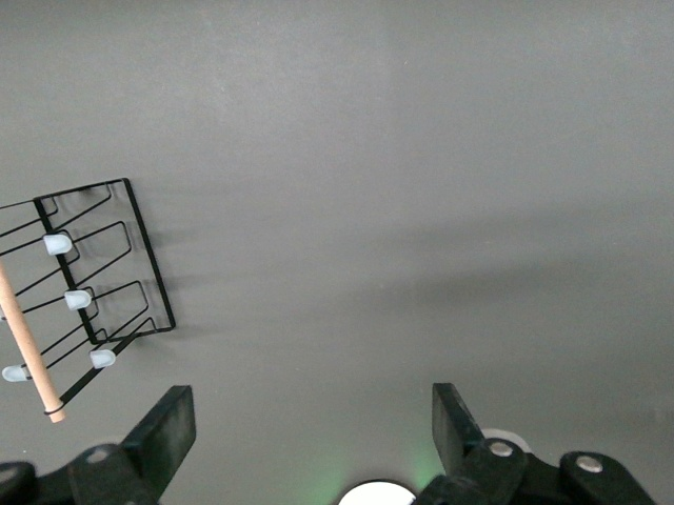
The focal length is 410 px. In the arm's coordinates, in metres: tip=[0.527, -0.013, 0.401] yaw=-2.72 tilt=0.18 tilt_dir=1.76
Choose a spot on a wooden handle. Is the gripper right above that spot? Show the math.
Wooden handle: at (17, 323)
Where the gripper would land: (344, 226)
Gap right in the image ≈ -0.333 m
Gap up in the image ≈ -0.065 m
Image right, in the arm's axes = (cos(yaw), sin(yaw)) = (cos(-2.72), sin(-2.72)) = (-0.912, -0.409)
Image up, in the arm's axes = (-sin(yaw), cos(yaw)) = (0.409, -0.912)
Move = gap right * image right + gap up * image up = -0.333 * (-0.912, -0.409) + (-0.065) * (0.409, -0.912) = (0.277, 0.195) m
New position = tip + move = (0.527, -0.013) + (0.277, 0.195) = (0.804, 0.182) m
Length of the move = sqrt(0.277^2 + 0.195^2) = 0.339 m
Lined up (within 0.02 m)? 0.339 >= 0.02, so no
